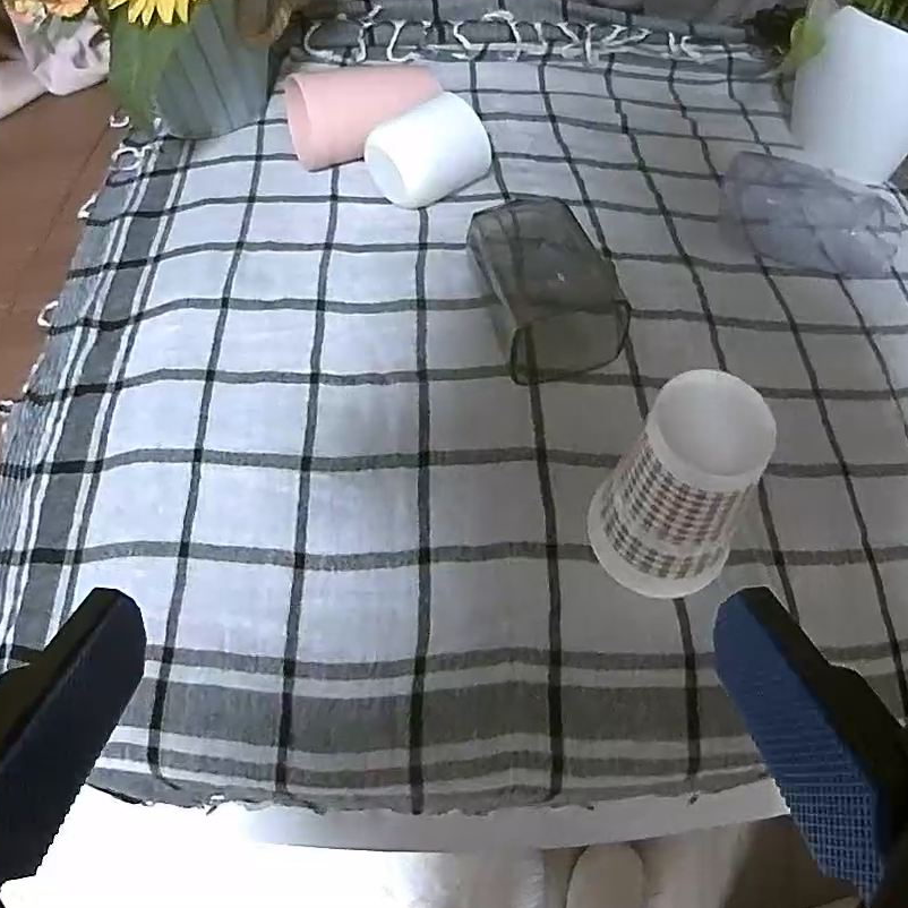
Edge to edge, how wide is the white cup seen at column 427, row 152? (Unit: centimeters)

8.2 cm

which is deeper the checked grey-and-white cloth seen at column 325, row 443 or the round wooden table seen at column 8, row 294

the round wooden table

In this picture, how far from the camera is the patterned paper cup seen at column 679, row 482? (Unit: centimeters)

24.6 cm

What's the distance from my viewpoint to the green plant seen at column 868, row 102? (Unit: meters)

0.432 m

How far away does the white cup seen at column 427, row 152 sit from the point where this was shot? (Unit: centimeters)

42.6 cm

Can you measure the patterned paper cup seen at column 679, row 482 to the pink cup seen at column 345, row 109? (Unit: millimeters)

338 mm

